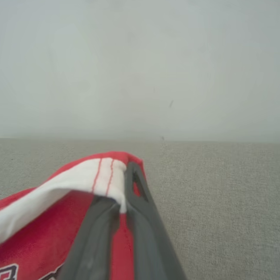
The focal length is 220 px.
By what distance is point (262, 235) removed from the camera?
18.9 cm

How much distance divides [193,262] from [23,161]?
0.846ft

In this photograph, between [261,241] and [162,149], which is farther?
[162,149]

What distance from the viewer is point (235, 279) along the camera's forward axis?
163 millimetres

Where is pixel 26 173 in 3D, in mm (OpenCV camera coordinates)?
(-153, 45, 284)

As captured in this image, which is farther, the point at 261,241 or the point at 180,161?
the point at 180,161

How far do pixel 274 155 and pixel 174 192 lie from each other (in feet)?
0.468

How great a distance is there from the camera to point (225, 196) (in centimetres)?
22.7

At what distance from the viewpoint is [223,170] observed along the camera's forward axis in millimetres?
260

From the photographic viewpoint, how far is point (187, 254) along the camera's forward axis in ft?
0.595

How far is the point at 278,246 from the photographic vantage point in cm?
18.1

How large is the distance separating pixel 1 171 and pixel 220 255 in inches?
11.20

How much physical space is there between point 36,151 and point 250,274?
30.2cm

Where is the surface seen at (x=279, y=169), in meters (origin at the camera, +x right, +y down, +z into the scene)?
(0.160, 0.034, 0.256)

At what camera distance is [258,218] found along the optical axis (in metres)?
0.203

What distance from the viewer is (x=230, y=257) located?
0.577 feet

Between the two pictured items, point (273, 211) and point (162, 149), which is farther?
point (162, 149)
